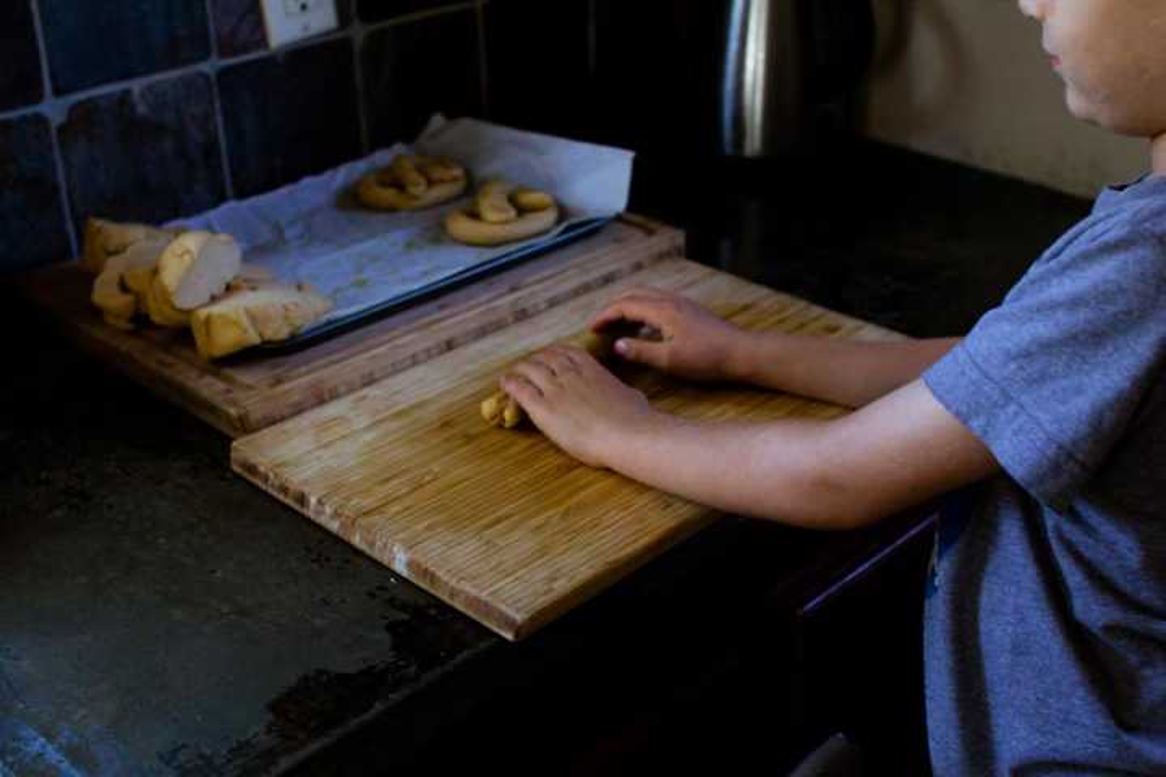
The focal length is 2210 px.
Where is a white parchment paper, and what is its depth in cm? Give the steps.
Location: (410, 240)
Edges: (177, 224), (630, 159)
Size in pixels = √((630 − 177)² + (224 − 159)²) = 458 px
Physical size ≈ 36.9 cm
Depth = focal length × physical size / size in pixels = 2210 × 36.9 / 458 = 178.1 cm
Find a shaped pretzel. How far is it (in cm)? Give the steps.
Location: (502, 216)
Edges: (446, 225), (557, 206)
Size in pixels = √((557 − 446)² + (225 − 206)²) = 113 px
Physical size ≈ 8.9 cm
Depth = focal length × physical size / size in pixels = 2210 × 8.9 / 113 = 174.1 cm
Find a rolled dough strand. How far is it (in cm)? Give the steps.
Location: (590, 343)
Edges: (483, 418), (646, 327)
Size in pixels = √((646 − 483)² + (418 − 327)²) = 187 px
Physical size ≈ 12.7 cm
Depth = focal length × physical size / size in pixels = 2210 × 12.7 / 187 = 150.1 cm
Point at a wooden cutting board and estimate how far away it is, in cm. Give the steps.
Location: (499, 478)
Edges: (310, 517), (897, 337)
Size in pixels = √((897 − 310)² + (517 − 337)²) = 614 px
Physical size ≈ 39.8 cm
Depth = focal length × physical size / size in pixels = 2210 × 39.8 / 614 = 143.3 cm
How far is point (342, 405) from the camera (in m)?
1.525
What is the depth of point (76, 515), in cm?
142.8
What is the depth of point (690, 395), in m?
1.535
